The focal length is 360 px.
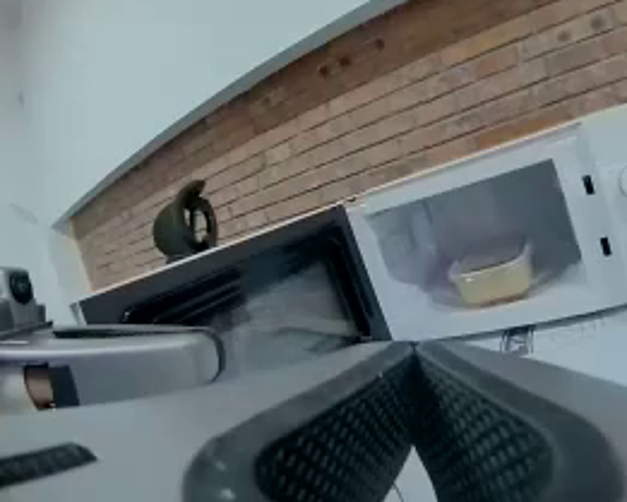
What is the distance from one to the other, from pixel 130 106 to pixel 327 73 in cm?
90.0

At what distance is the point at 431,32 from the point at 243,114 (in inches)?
28.00

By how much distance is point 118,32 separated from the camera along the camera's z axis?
1.348m

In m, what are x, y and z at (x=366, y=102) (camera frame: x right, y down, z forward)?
(0.135, -0.410, 0.941)

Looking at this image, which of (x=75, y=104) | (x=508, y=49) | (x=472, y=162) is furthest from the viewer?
(x=75, y=104)

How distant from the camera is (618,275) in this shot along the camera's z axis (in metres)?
0.342

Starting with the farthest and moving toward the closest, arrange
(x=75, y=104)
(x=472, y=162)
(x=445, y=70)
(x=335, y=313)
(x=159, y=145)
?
(x=75, y=104) > (x=159, y=145) > (x=445, y=70) > (x=335, y=313) > (x=472, y=162)

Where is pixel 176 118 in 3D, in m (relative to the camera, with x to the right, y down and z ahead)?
(-0.498, -0.441, 1.236)

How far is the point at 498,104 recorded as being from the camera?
73.1 centimetres

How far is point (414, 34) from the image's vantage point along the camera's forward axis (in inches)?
31.35

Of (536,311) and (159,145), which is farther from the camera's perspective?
(159,145)

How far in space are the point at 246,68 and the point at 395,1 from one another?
0.473m

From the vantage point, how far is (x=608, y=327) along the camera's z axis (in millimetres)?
353

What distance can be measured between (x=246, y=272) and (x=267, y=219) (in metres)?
0.906

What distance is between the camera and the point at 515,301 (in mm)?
440

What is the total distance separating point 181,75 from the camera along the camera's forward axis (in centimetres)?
116.2

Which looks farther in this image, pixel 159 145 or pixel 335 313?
pixel 159 145

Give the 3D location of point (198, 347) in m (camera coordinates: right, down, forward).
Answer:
(-0.047, 0.039, 0.152)

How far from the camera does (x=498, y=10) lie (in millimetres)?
653

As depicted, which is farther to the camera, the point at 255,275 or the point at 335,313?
the point at 335,313

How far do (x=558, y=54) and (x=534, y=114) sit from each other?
15.5 centimetres

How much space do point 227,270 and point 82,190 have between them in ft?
6.374

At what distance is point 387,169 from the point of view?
3.171 ft
